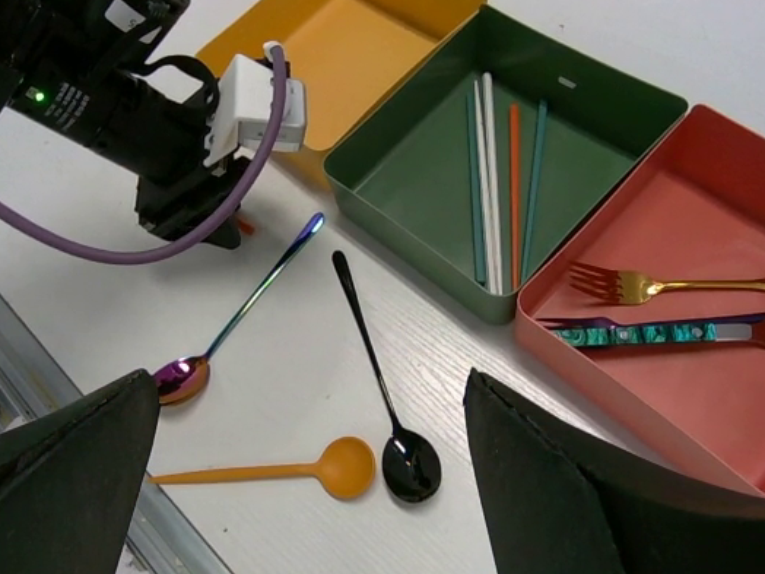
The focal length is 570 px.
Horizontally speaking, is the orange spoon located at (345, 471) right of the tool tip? yes
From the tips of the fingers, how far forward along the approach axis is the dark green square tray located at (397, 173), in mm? 329 mm.
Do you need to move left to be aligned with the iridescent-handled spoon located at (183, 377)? yes
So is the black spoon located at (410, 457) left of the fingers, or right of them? I'd say right.
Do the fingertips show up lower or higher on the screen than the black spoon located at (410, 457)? The fingertips are higher in the picture.
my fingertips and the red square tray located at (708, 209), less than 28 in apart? yes
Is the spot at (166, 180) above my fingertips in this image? Yes.
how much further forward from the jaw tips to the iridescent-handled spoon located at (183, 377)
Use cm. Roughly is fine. Around 16 cm forward.
